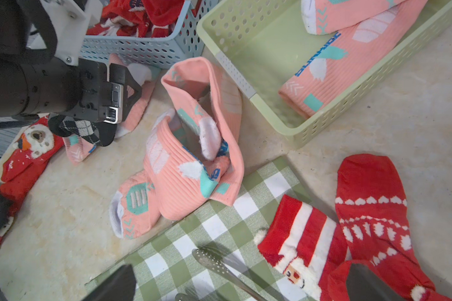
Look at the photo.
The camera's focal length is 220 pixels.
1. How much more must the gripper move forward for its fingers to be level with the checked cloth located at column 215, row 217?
5.7 in along the approach axis.
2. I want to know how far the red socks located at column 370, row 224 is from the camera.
Approximately 9.0 in.
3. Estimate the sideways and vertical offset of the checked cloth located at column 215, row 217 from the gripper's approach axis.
The gripper should go 1.4 in to the left and 4.4 in down.
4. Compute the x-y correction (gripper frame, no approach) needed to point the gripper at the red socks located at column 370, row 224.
The in-plane displacement from the gripper axis to the red socks located at column 370, row 224 amounts to 5.3 in to the right and 3.3 in down.
